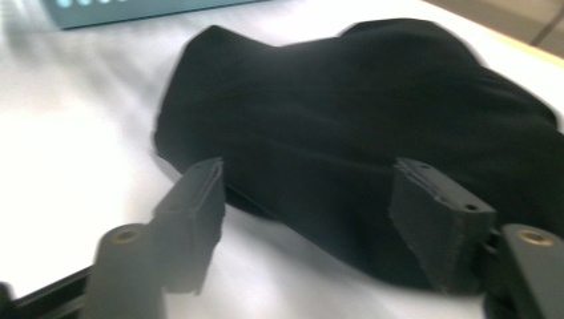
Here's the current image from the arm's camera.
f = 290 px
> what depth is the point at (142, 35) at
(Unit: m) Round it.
~0.26 metres
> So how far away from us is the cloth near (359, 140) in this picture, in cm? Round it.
~17 centimetres
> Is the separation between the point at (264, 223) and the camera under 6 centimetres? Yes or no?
no
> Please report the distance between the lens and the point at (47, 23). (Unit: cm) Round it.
~26 centimetres
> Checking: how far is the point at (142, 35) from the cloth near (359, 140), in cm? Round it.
~22 centimetres
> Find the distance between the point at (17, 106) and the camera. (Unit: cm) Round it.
~18 centimetres
